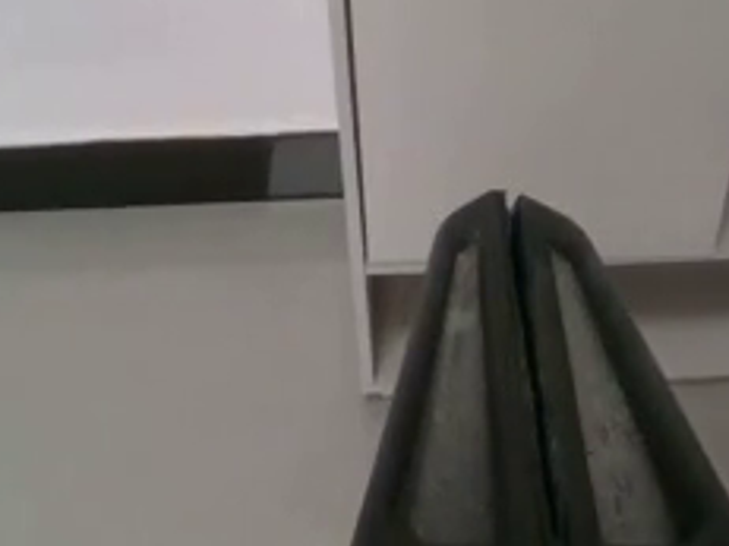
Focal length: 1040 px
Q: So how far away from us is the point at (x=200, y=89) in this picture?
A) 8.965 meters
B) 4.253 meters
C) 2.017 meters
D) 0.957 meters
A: D) 0.957 meters
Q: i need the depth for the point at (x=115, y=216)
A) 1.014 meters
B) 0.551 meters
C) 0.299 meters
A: A) 1.014 meters
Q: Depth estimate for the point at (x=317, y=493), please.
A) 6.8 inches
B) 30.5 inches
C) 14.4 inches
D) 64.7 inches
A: B) 30.5 inches
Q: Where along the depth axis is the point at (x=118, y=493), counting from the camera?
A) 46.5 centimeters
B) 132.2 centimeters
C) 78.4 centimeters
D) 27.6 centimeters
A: C) 78.4 centimeters
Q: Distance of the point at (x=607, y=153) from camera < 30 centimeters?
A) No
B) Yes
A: A) No
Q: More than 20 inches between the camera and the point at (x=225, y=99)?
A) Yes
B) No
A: A) Yes
